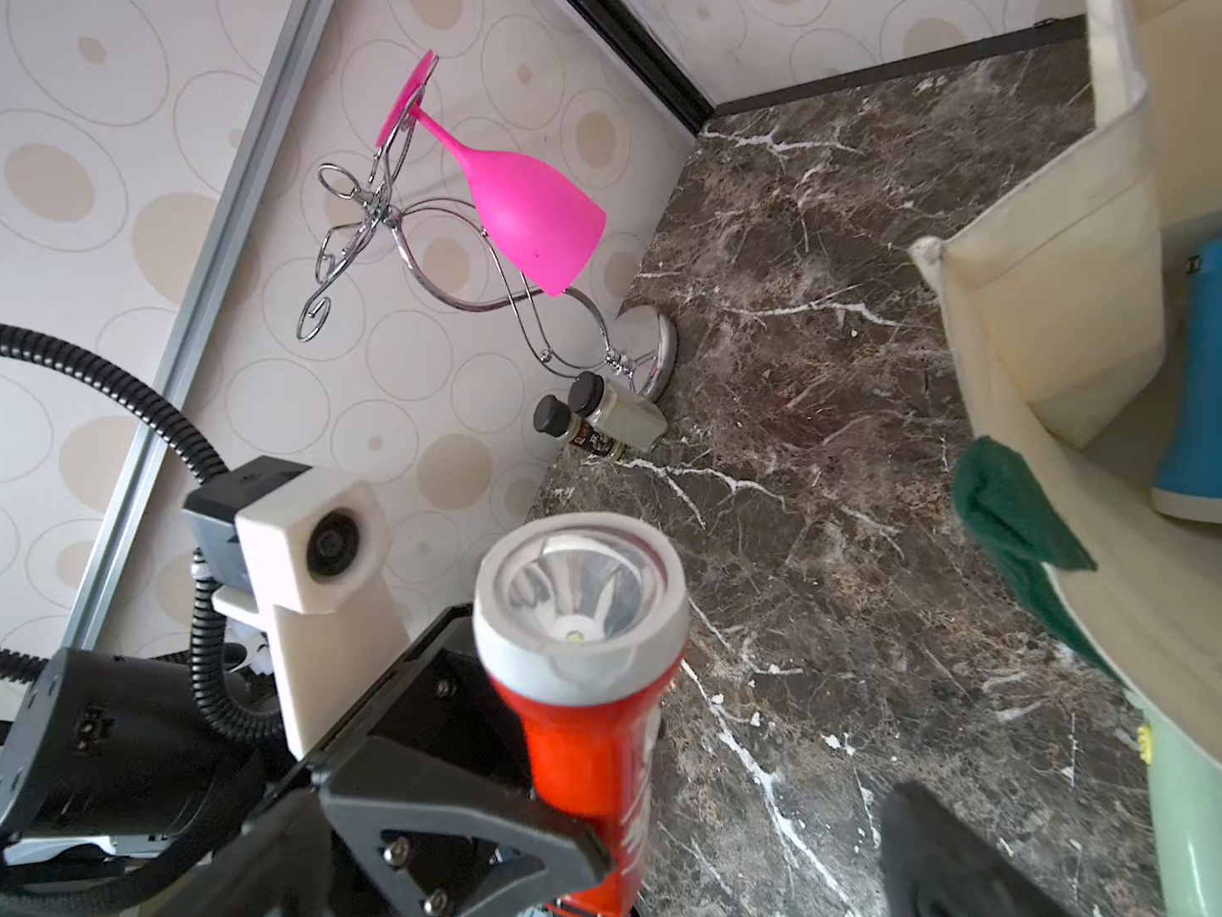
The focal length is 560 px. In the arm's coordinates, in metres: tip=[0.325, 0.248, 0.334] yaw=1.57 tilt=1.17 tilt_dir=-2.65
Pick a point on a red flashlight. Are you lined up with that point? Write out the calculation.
Red flashlight: pixel (581, 601)
Where the gripper would land if lowered vertically: (1075, 819)
Error right in the picture ≈ -0.018 m
Error up in the picture ≈ 0.042 m
Picture right, in the arm's axes = (cos(yaw), sin(yaw)) = (cos(1.57), sin(1.57)) = (0.001, 1.000)
Picture up, in the arm's axes = (-sin(yaw), cos(yaw)) = (-1.000, 0.001)
Move = error right × picture right + error up × picture up = -0.018 × (0.001, 1.000) + 0.042 × (-1.000, 0.001) = (-0.042, -0.018) m
New position = tip + move = (0.325, 0.248) + (-0.042, -0.018) = (0.283, 0.230) m
Length of the move = √((-0.042)² + (-0.018)²) = 0.046 m
Lined up (within 0.02 m)? 0.046 ≥ 0.02, so no
